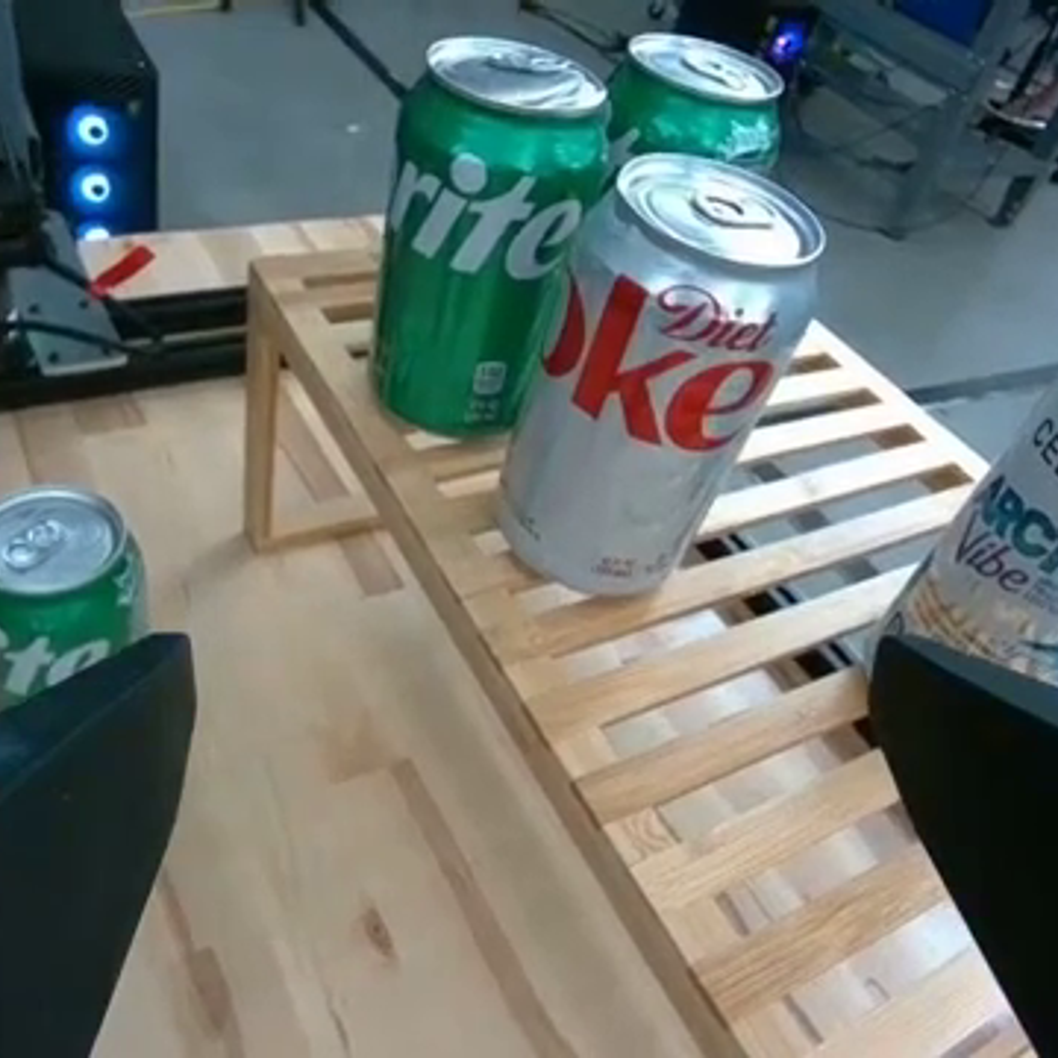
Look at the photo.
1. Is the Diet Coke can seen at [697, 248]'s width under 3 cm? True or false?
False.
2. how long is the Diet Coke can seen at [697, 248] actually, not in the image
12.6 cm.
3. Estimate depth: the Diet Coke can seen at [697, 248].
22.3 cm.
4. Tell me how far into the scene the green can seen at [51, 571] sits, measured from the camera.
33.1 cm.
